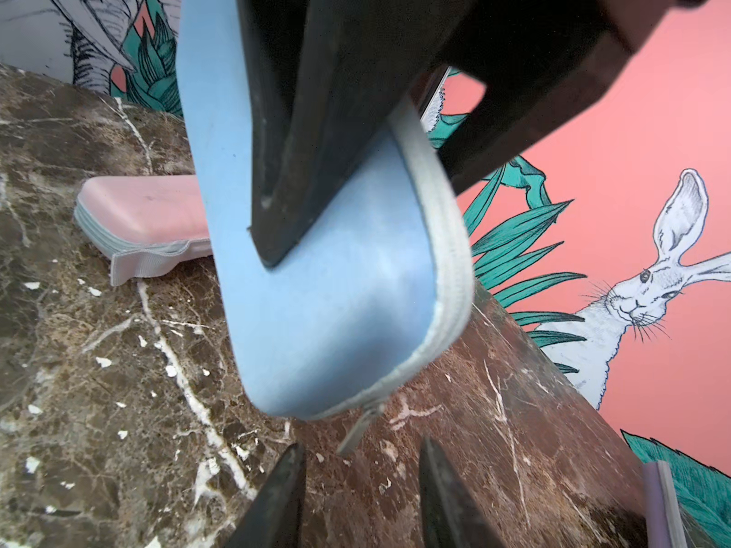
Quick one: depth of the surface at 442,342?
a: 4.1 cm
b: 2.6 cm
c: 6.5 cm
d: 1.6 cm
c: 6.5 cm
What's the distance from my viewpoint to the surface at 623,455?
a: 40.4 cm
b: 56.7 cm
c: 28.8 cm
a: 40.4 cm
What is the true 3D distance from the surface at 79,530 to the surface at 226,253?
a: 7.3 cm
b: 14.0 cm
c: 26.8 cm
b: 14.0 cm
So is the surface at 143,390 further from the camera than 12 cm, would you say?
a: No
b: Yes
b: Yes
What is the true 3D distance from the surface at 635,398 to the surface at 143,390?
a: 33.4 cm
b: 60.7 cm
b: 60.7 cm
